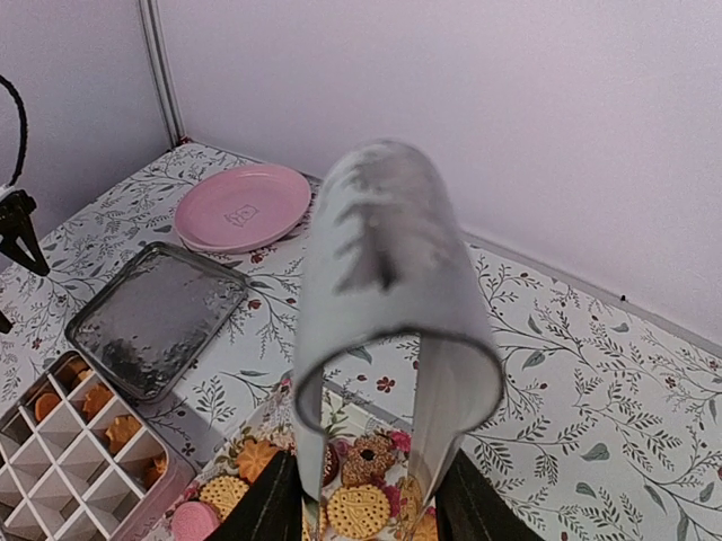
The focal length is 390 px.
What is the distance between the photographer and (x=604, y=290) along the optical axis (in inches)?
17.22

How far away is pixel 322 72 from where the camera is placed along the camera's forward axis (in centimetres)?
47.8

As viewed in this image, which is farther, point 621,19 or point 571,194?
point 571,194

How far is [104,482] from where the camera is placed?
0.224m

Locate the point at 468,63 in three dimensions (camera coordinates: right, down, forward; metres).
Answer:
(0.116, -0.223, 0.368)

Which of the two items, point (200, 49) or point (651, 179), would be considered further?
point (200, 49)

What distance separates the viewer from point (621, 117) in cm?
30.8

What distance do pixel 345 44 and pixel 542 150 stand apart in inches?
10.74

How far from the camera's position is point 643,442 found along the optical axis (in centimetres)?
28.3

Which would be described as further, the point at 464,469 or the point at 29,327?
the point at 29,327

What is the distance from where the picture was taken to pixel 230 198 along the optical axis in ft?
1.804

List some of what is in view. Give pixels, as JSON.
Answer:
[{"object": "curled grey translucent sheet", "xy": [384, 248]}]

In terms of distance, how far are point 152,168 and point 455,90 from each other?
0.565 meters

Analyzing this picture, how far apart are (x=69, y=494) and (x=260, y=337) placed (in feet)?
0.835

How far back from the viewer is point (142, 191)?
23.23 inches

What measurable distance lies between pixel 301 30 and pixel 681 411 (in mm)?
660

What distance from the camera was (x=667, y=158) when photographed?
0.299 metres

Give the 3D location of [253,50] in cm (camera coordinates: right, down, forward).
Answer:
(-16.8, -33.5, 51.0)
